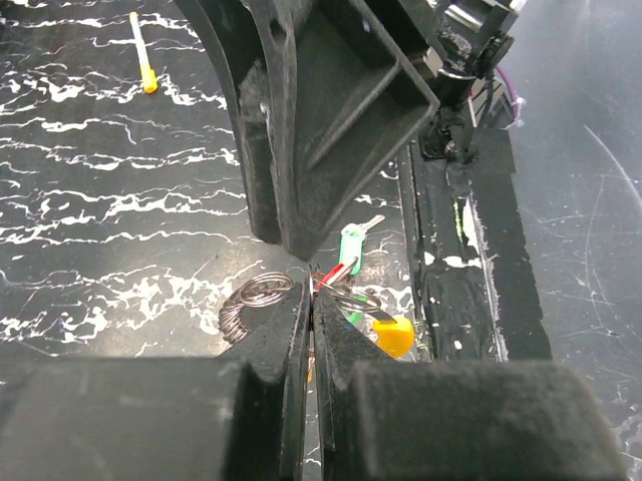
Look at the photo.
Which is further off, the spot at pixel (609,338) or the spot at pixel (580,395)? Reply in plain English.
The spot at pixel (609,338) is further.
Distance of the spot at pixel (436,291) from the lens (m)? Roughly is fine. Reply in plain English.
Around 0.41 meters.
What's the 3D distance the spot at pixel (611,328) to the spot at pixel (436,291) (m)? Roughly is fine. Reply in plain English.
That's roughly 0.19 meters.
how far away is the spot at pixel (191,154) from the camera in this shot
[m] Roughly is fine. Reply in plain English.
Estimated at 0.46 meters.
